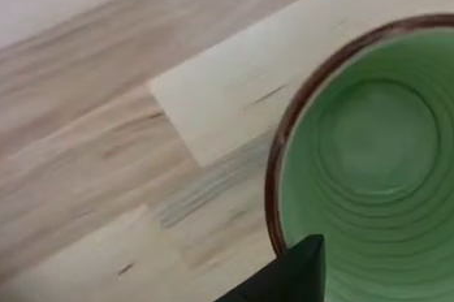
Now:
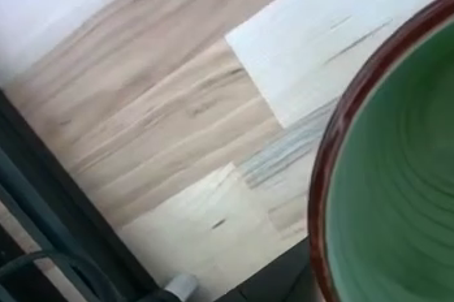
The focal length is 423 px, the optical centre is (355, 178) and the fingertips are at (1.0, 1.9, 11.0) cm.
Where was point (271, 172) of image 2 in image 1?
[187, 211]
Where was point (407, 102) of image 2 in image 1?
[318, 129]
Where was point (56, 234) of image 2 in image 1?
out of view
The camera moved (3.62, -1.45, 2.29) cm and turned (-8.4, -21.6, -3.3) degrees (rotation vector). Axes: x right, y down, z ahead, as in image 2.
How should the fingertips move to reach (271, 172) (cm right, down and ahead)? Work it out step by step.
In image 1: (187, 211)
Lens distortion: small
Without the rotation = (187, 211) rotated by (8.4, 21.6, 3.3) degrees = (355, 143)
Shift in x = 355 − 271 = 84 px
Pixels from centre = 355 − 355 = 0 px
Depth = (focal length × move right − pixels from centre × move ahead) ÷ shift = (423 × 3.62 − 0 × 2.29) ÷ 84 = (1531.26 − 0) ÷ 84 = 1531.26 ÷ 84 = 18.2 cm
Right of the camera = (x − centre x) × depth ÷ focal length = (271 − 355) × 18.2 ÷ 423 = -3.6 cm
Down from the camera = (y − centre y) × depth ÷ focal length = (172 − 178) × 18.2 ÷ 423 = -0.3 cm
From the fingertips = (right, down, depth) − fingertips = (-3.6, -0.3, 18.2) − (1.0, 1.9, 11.0) = (-4.6, -2.2, 7.2) cm
Between the fingers? no
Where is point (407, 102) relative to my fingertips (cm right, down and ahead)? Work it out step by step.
In image 1: (318, 129)
Lens distortion: small
Without the rotation = (318, 129) rotated by (8.4, 21.6, 3.3) degrees = (488, 63)
Shift in x = 488 − 407 = 81 px
Pixels from centre = 488 − 355 = 133 px
Depth = (focal length × move right − pixels from centre × move ahead) ÷ shift = (423 × 3.62 − 133 × 2.29) ÷ 81 = (1531.26 − 304.57) ÷ 81 = 1226.69 ÷ 81 = 15.1 cm
Right of the camera = (x − centre x) × depth ÷ focal length = (407 − 355) × 15.1 ÷ 423 = 1.9 cm
Down from the camera = (y − centre y) × depth ÷ focal length = (102 − 178) × 15.1 ÷ 423 = -2.7 cm
From the fingertips = (right, down, depth) − fingertips = (1.9, -2.7, 15.1) − (1.0, 1.9, 11.0) = (0.9, -4.6, 4.1) cm
Between the fingers? no
